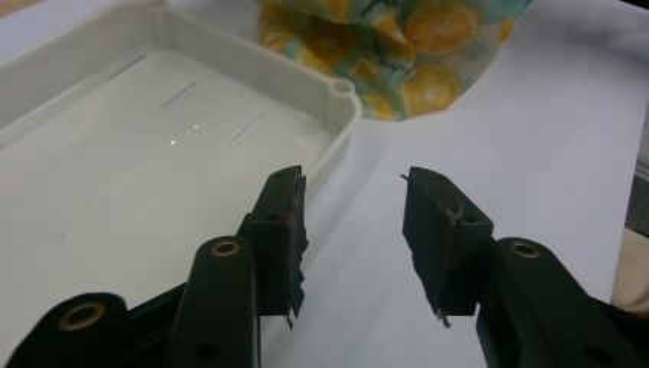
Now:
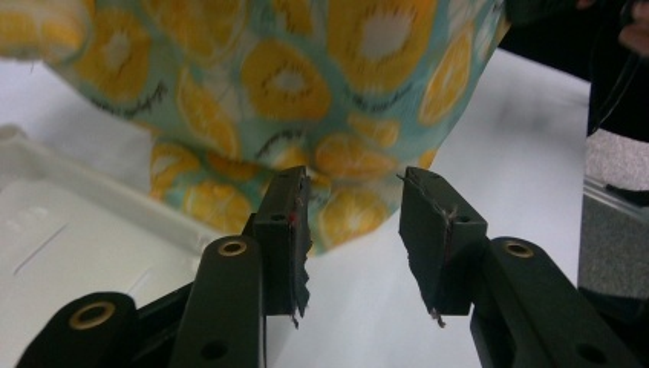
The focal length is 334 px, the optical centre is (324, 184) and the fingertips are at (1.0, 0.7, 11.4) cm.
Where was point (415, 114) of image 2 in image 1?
out of view
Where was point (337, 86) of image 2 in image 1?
out of view
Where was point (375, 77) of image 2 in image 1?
out of view
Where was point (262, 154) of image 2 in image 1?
[367, 12]
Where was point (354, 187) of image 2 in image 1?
[433, 64]
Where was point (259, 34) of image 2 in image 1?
out of view
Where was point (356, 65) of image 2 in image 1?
out of view
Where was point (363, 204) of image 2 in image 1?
[440, 80]
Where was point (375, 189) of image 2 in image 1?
[452, 67]
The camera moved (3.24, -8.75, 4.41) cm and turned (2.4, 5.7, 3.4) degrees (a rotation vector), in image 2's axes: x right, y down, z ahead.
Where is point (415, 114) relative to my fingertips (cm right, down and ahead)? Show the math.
In image 1: out of view, so can't triangulate
Estimated depth ≈ 16.0 cm
Right of the camera = (x - centre x) · depth / focal length = (415 - 324) · 16.0 / 334 = 4.4 cm
Down from the camera = (y - centre y) · depth / focal length = (114 - 184) · 16.0 / 334 = -3.4 cm
Offset = (right, down, depth) - fingertips = (4.4, -3.4, 16.0) - (1.0, 0.7, 11.4) = (3.4, -4.1, 4.6) cm
Is that point where the fingertips would close? no
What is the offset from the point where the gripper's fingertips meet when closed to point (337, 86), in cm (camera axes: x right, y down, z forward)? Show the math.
In image 1: out of view, so can't triangulate
Estimated depth ≈ 14.6 cm
Right of the camera = (x - centre x) · depth / focal length = (337 - 324) · 14.6 / 334 = 0.6 cm
Down from the camera = (y - centre y) · depth / focal length = (86 - 184) · 14.6 / 334 = -4.3 cm
Offset = (right, down, depth) - fingertips = (0.6, -4.3, 14.6) - (1.0, 0.7, 11.4) = (-0.4, -5.0, 3.2) cm
Is that point where the fingertips would close? no
